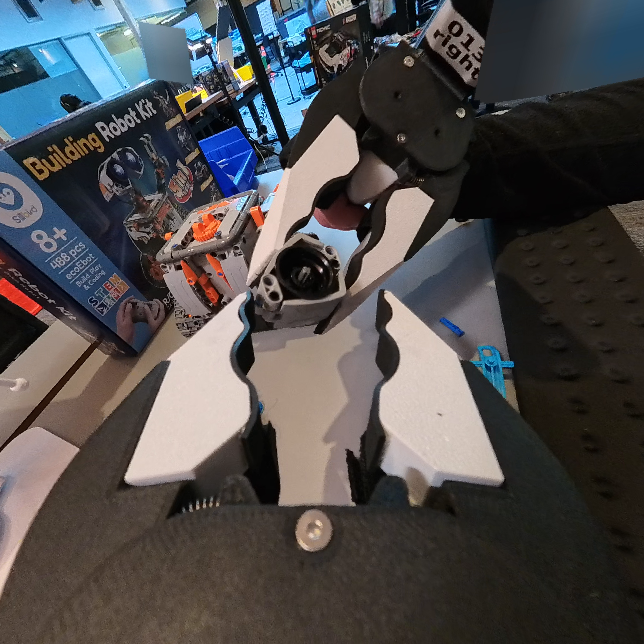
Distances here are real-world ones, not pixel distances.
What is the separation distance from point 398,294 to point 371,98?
180mm

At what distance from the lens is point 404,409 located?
0.247ft

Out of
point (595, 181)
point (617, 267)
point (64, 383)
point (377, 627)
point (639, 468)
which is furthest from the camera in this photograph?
point (64, 383)

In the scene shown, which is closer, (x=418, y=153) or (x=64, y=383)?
(x=418, y=153)

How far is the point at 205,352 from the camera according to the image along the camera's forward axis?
0.306 feet

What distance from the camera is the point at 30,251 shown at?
0.892 ft

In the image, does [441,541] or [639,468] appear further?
[639,468]

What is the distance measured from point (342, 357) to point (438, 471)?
214mm

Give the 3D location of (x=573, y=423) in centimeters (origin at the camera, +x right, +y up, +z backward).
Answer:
(14.2, -5.8, -17.1)

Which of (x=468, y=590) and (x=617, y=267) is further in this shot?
(x=617, y=267)

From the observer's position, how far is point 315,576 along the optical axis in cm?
4.4

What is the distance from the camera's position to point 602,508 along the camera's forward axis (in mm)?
144

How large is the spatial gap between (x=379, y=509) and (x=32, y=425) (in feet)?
1.542

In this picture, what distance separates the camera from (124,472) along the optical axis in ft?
0.198

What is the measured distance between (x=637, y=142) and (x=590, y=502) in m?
0.272

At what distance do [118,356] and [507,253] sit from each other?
45.8 cm

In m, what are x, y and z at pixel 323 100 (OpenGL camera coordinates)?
(0.000, 0.118, -0.159)

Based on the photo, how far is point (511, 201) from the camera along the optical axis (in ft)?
0.906

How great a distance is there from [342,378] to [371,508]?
0.686 ft

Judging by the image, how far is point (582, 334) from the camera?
0.664 ft

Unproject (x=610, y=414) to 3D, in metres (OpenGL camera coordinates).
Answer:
(0.160, -0.051, -0.168)

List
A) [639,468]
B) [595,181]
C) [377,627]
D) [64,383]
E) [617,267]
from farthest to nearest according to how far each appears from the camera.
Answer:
[64,383]
[595,181]
[617,267]
[639,468]
[377,627]

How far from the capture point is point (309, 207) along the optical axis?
15.8 cm
